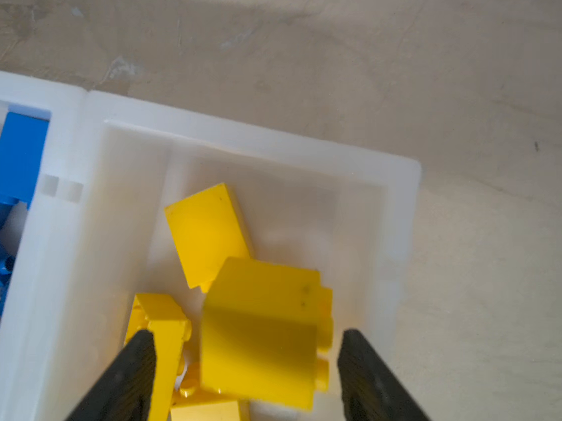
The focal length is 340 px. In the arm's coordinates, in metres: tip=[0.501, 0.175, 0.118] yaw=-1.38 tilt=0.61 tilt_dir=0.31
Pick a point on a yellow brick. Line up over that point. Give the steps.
Yellow brick: at (268, 307)
Spot straight below the gripper: (247, 339)
Offset right in the picture ≈ 0.007 m
Offset up in the picture ≈ 0.008 m
Picture right, in the arm's axes = (cos(yaw), sin(yaw)) = (cos(-1.38), sin(-1.38)) = (0.190, -0.982)
Picture up, in the arm's axes = (-sin(yaw), cos(yaw)) = (0.982, 0.190)
Move = offset right · picture right + offset up · picture up = 0.007 · (0.190, -0.982) + 0.008 · (0.982, 0.190) = (0.009, -0.005) m
Target = tip + move = (0.501, 0.175) + (0.009, -0.005) = (0.510, 0.170) m
Length of the move = √(0.009² + (-0.005)²) = 0.010 m
Lined up to begin with (within 0.02 m)? 0.010 < 0.02, so yes
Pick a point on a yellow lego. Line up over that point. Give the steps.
Yellow lego: at (204, 219)
Spot straight below the gripper: (247, 339)
Offset right in the picture ≈ -0.024 m
Offset up in the picture ≈ 0.034 m
Picture right, in the arm's axes = (cos(yaw), sin(yaw)) = (cos(-1.38), sin(-1.38)) = (0.190, -0.982)
Picture up, in the arm's axes = (-sin(yaw), cos(yaw)) = (0.982, 0.190)
Move = offset right · picture right + offset up · picture up = -0.024 · (0.190, -0.982) + 0.034 · (0.982, 0.190) = (0.029, 0.030) m
Target = tip + move = (0.501, 0.175) + (0.029, 0.030) = (0.530, 0.205) m
Length of the move = √(0.029² + 0.030²) = 0.042 m
Lined up to begin with (within 0.02 m)? 0.042 ≥ 0.02, so no
